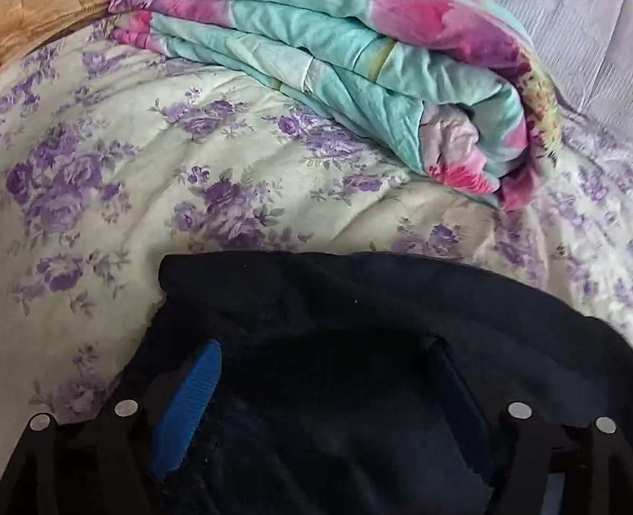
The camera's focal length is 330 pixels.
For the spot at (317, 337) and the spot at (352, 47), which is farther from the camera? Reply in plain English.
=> The spot at (352, 47) sits farther back.
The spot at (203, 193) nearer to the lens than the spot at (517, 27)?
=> Yes.
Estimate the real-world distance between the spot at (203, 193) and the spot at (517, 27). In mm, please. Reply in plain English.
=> Somewhere around 421 mm.
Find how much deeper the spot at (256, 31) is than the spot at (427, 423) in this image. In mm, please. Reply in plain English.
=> Close to 93 mm.
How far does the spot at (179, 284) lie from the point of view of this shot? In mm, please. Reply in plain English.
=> The camera is 117 mm from the spot at (179, 284).
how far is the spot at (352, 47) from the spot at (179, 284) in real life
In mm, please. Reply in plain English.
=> They're about 175 mm apart.
